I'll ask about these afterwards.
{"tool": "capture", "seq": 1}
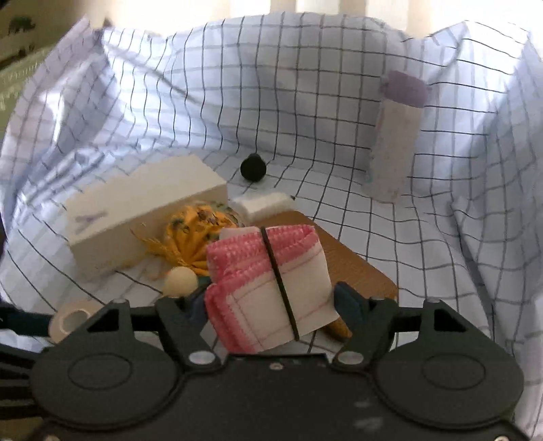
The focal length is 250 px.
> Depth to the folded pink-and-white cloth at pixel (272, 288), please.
Its depth is about 12.2 cm.
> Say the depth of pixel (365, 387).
It's about 4.5 cm away.
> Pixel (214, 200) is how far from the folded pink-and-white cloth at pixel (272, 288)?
It comes to 16.2 cm.
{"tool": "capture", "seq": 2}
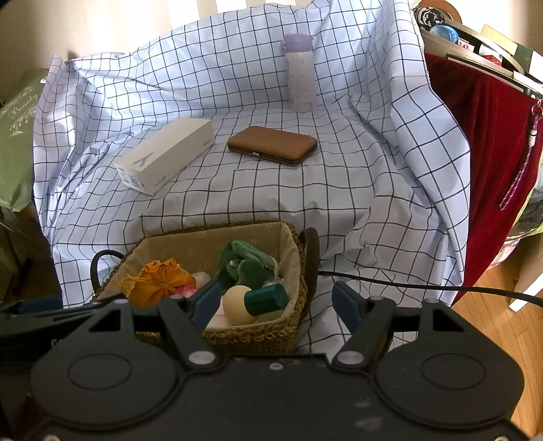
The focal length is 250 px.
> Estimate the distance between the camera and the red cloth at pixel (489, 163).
The red cloth at pixel (489, 163) sits about 24.1 cm away.
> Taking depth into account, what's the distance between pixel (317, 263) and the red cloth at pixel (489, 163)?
Straight line: 26.9 cm.
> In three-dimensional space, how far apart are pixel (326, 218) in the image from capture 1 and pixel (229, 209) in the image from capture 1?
That's roughly 12.6 cm.
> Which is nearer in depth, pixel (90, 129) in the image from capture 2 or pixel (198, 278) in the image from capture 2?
Looks like pixel (198, 278) in the image from capture 2.
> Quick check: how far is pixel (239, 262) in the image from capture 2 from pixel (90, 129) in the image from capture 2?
Looks like 57.5 cm.
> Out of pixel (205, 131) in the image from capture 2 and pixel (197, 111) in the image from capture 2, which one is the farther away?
Probably pixel (197, 111) in the image from capture 2.
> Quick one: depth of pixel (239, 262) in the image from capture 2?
29.0 cm.
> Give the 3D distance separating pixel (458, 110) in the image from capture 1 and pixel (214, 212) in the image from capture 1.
It comes to 37.8 cm.
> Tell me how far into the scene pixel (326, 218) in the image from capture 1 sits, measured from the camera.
Looks like 30.6 cm.
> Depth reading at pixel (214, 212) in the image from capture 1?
22.1 cm, roughly.
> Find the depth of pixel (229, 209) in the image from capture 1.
Somewhere near 23.6 cm.
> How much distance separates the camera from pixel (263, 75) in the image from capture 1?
Approximately 36.5 cm.
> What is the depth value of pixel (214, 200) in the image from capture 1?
Roughly 26.0 cm from the viewpoint.
